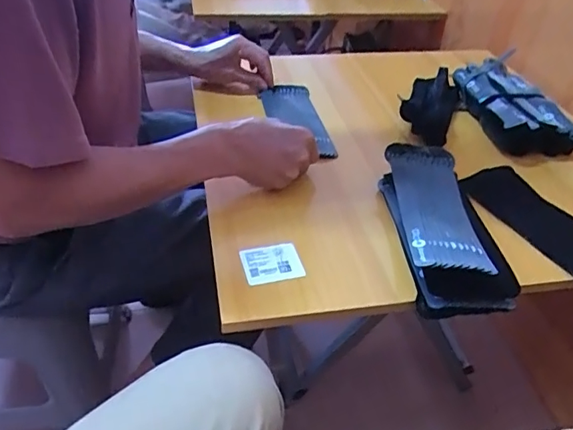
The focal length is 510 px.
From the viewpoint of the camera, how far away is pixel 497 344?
0.931 metres

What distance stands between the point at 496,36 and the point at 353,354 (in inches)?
29.99

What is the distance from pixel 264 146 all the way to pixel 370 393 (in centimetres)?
63.5

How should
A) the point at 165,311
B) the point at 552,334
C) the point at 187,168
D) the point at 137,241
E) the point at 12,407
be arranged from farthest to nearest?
the point at 165,311 → the point at 552,334 → the point at 12,407 → the point at 137,241 → the point at 187,168

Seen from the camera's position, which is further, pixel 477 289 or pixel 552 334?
pixel 552 334

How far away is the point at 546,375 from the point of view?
0.921 m

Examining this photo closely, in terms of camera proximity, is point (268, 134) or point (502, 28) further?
point (502, 28)

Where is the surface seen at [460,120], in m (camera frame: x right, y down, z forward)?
(0.277, -0.151, 0.807)

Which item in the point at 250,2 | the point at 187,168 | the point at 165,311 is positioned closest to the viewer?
the point at 187,168

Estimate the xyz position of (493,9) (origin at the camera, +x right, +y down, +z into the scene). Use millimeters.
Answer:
(444, -442, 1088)

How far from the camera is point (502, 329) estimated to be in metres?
0.916

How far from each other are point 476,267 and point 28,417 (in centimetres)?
72.2

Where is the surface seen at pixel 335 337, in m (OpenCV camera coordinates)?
(0.083, 0.207, 0.866)

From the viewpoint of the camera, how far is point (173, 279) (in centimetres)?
70.1

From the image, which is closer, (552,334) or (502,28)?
(552,334)

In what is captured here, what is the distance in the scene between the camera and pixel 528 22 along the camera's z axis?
0.920 meters

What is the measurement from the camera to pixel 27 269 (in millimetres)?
575

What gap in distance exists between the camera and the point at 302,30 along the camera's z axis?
1769mm

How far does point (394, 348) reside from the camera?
97.0 cm

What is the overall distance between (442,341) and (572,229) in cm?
41.4

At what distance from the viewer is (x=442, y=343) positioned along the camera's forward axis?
954mm

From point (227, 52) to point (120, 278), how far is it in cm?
38.7

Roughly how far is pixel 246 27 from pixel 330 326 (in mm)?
1203
